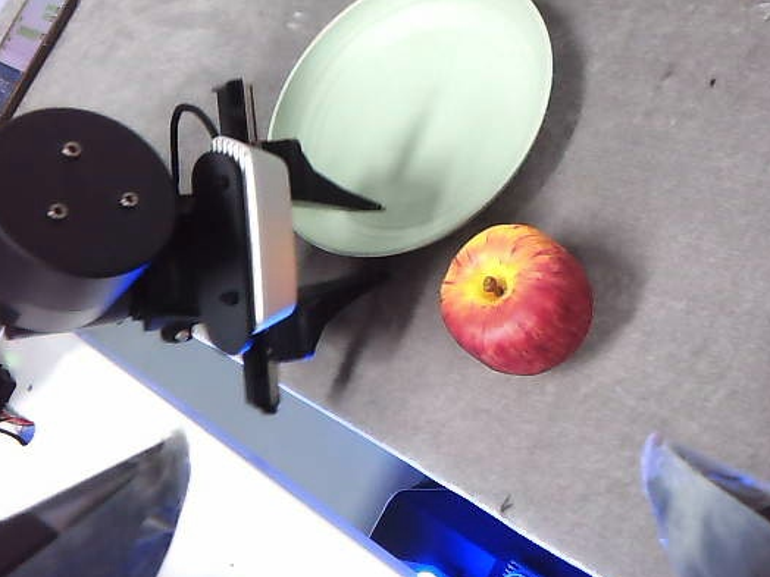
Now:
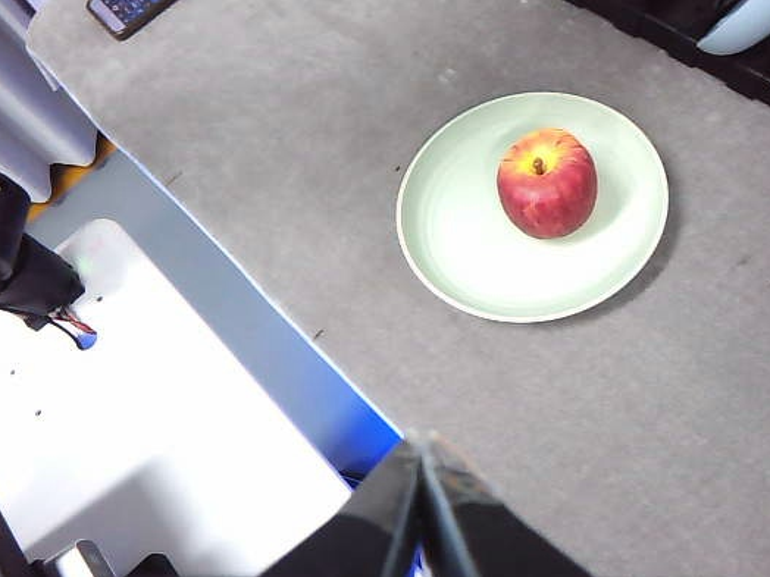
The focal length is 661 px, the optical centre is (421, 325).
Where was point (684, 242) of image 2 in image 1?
[592, 82]
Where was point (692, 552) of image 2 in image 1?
[707, 446]
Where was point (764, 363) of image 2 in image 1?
[729, 181]
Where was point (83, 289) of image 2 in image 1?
[14, 384]
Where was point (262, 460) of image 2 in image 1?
[209, 501]
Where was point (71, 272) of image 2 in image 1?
[0, 371]
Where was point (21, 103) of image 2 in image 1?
hidden
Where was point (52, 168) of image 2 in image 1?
hidden
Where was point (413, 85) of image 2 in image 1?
[266, 46]
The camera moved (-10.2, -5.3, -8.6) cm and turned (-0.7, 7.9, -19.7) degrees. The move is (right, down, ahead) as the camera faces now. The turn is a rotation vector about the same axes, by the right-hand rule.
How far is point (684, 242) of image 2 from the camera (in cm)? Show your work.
Match in image 1: (592, 82)
Lens distortion: small
With the camera's turn undone = (592, 82) rotated by (0.7, -7.9, 19.7) degrees = (570, 136)
Parallax in x = 570 - 684 = -114 px
Pixels from centre = 570 - 421 = 149 px
Depth = (focal length × move right - pixels from centre × move ahead) / parallax = (661 × (-10.2) - 149 × (-8.6)) / (-114) = (-6742.2 - (-1281.4)) / (-114) = -5460.8 / (-114) = 47.9 cm
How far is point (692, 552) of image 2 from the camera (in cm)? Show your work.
Match in image 1: (707, 446)
Lens distortion: small
With the camera's turn undone = (707, 446) rotated by (0.7, -7.9, 19.7) degrees = (553, 503)
Parallax in x = 553 - 692 = -139 px
Pixels from centre = 553 - 421 = 132 px
Depth = (focal length × move right - pixels from centre × move ahead) / parallax = (661 × (-10.2) - 132 × (-8.6)) / (-139) = (-6742.2 - (-1135.2)) / (-139) = -5607 / (-139) = 40.3 cm
